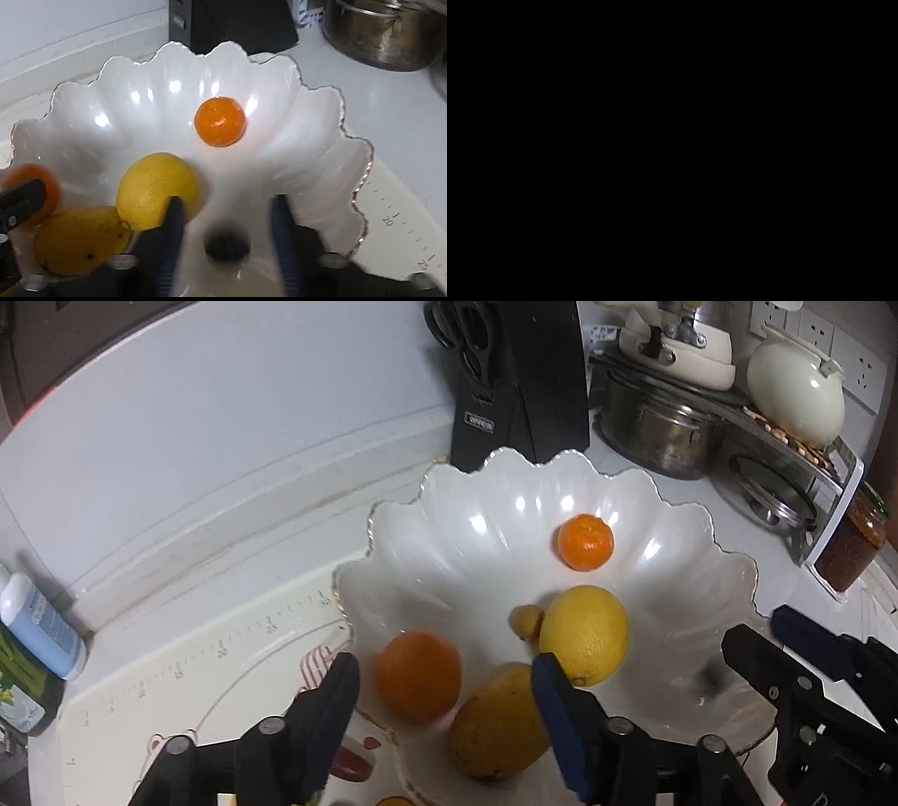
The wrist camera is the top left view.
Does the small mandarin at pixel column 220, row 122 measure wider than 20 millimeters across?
yes

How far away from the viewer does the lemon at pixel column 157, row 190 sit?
Estimated at 190 millimeters.

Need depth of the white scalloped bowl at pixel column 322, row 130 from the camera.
Its depth is about 233 millimeters.

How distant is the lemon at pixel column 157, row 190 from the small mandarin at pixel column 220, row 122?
94 millimeters

